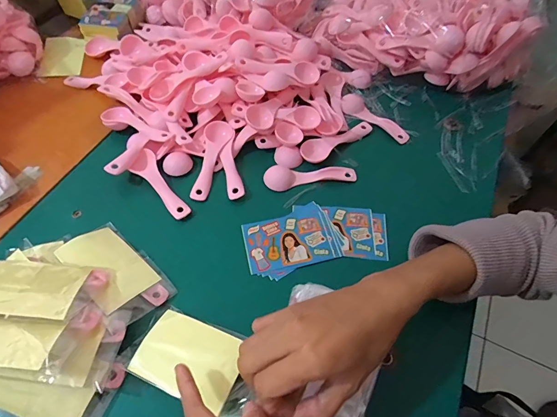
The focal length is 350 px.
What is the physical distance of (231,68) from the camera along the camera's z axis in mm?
472

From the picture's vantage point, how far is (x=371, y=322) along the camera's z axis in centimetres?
23.5

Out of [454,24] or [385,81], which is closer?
[454,24]

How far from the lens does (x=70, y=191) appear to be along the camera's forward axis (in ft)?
1.374

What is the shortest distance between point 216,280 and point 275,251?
0.223ft

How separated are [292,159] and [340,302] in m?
0.234

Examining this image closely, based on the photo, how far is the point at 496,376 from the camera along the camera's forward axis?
3.608 feet

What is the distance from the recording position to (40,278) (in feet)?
1.023

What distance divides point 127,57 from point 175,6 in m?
0.125

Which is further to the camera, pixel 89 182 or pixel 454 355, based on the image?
pixel 89 182

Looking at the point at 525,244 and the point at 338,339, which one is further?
the point at 525,244

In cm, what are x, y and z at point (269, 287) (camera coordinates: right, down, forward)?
(-1.0, 8.1, 36.1)

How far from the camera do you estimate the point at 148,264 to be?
0.365 m

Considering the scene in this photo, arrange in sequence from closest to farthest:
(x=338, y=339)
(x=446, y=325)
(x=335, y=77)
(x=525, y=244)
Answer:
(x=338, y=339)
(x=525, y=244)
(x=446, y=325)
(x=335, y=77)

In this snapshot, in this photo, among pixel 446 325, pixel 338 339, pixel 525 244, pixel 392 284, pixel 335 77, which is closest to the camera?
pixel 338 339

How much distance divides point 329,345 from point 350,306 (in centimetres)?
3.3

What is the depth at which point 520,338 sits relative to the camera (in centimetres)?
105.7

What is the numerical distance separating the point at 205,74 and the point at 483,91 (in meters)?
0.383

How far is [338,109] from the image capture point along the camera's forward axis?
0.497 meters

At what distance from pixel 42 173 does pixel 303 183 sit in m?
0.317

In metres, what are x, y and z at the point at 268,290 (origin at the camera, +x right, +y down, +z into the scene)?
(-0.011, 0.083, 0.359)

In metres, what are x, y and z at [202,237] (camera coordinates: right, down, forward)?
(-0.084, 0.032, 0.392)

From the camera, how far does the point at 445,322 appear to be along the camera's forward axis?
357mm
